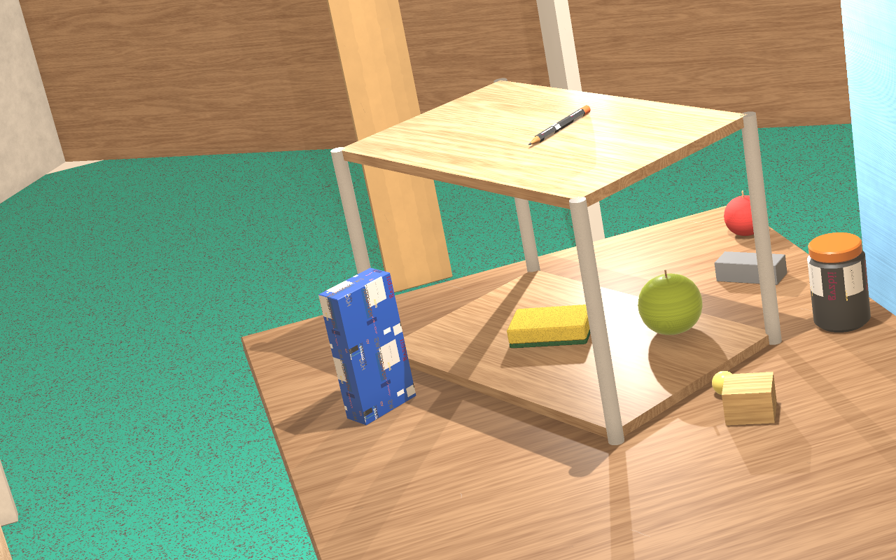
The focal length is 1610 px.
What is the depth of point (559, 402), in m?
1.954
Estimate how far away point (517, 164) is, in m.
1.897
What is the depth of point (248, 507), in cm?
364.5
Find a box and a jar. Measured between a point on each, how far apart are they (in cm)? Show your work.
Box: at (367, 345), depth ≈ 199.9 cm
Jar: at (838, 282), depth ≈ 198.3 cm
Difference in the image plane ≈ 58.6 cm
Depth difference = 199.9 − 198.3 = 1.6 cm
Total distance = √(difference in the image plane² + depth difference²) = √(58.6² + 1.6²) = 58.6 cm
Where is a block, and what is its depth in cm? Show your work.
Position in the image: (749, 398)
Edges: (722, 400), (776, 397)
Span in pixels = √((776 − 722)² + (400 − 397)²) = 54 px
True span ≈ 6.0 cm
Distance = focal length × true span ÷ span in pixels = 1610 × 6.0 ÷ 54 = 178.9 cm
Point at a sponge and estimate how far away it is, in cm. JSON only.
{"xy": [549, 327], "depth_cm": 209.3}
